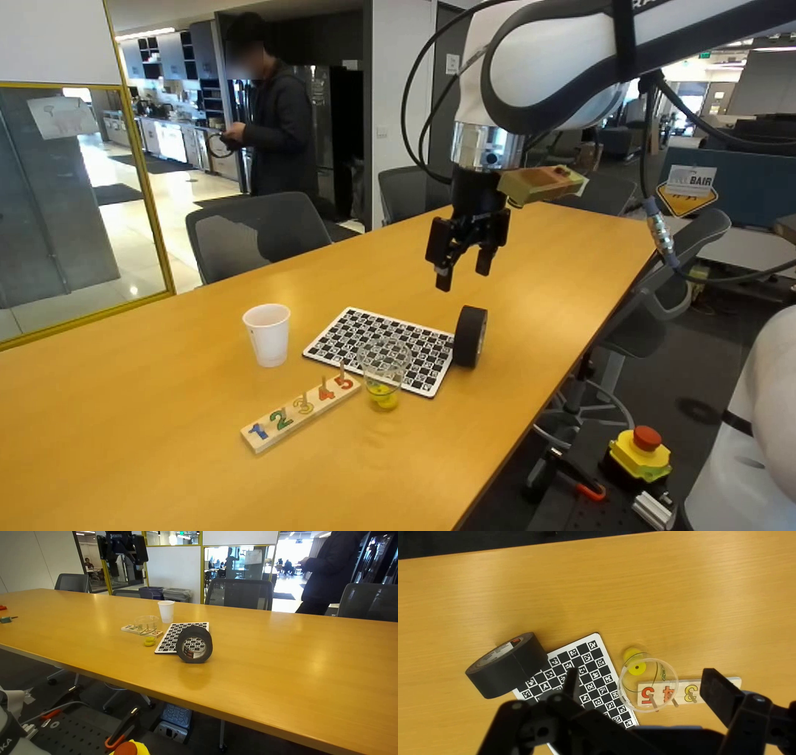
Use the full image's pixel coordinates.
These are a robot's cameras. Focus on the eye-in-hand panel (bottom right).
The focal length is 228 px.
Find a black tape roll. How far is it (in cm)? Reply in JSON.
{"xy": [506, 664], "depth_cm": 32.5}
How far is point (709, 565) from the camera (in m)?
0.40
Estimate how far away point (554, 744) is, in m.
0.11
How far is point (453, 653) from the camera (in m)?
0.44
